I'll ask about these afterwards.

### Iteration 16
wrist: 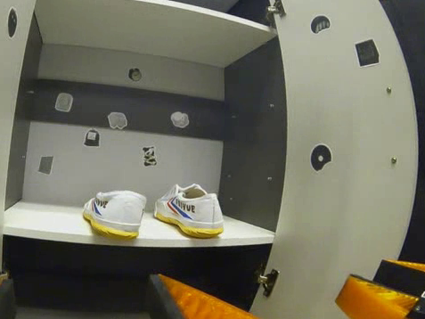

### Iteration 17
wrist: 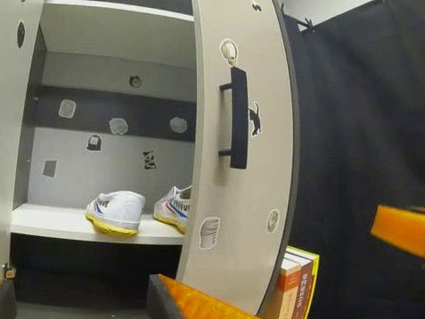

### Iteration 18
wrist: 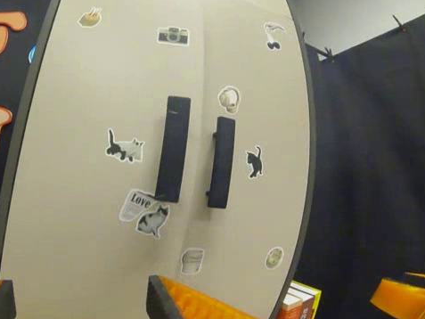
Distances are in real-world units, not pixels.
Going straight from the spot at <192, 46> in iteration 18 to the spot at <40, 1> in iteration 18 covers 0.817 meters.
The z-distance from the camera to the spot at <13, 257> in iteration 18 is 0.296 meters.
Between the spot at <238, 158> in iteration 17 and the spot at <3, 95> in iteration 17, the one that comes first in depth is the spot at <3, 95> in iteration 17.
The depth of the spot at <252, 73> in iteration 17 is 0.443 meters.
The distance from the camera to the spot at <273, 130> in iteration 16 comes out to 0.586 meters.
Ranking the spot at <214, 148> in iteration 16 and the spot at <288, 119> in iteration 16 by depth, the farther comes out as the spot at <214, 148> in iteration 16.
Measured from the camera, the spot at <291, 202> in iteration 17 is 0.511 meters away.
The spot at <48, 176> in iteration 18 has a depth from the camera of 0.324 meters.
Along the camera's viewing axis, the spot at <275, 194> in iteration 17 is 0.483 meters out.
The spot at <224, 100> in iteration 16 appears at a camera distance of 0.789 meters.
